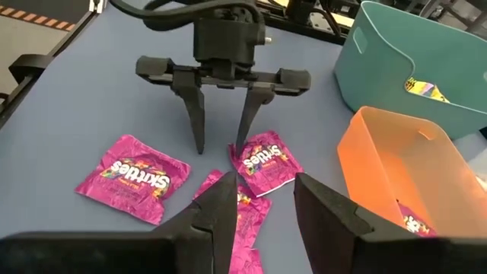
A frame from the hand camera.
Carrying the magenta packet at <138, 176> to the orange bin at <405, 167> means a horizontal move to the right in the frame.
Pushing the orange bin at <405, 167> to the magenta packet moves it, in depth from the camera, closer
